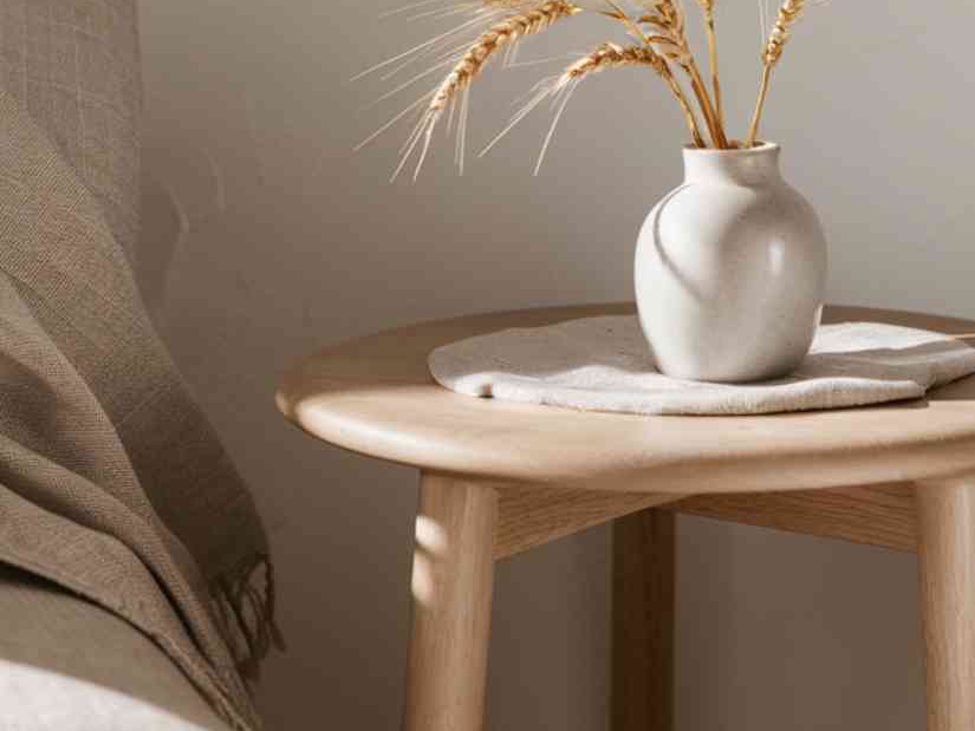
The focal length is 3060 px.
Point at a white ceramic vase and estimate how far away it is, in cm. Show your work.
Location: (730, 268)
Edge pixels: (721, 380), (741, 148)
Span in pixels = √((741 − 721)² + (380 − 148)²) = 233 px
Real span ≈ 12.2 cm
Distance from the camera = focal length × real span ÷ span in pixels = 3060 × 12.2 ÷ 233 = 160.2 cm
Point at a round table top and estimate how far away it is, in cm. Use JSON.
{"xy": [702, 451], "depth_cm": 147.3}
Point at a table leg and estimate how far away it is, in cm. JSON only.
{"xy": [959, 630], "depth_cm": 157.0}
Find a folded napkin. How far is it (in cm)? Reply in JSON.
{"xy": [639, 389], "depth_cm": 158.8}
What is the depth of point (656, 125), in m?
1.98
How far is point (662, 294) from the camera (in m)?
1.61
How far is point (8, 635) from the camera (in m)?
1.43
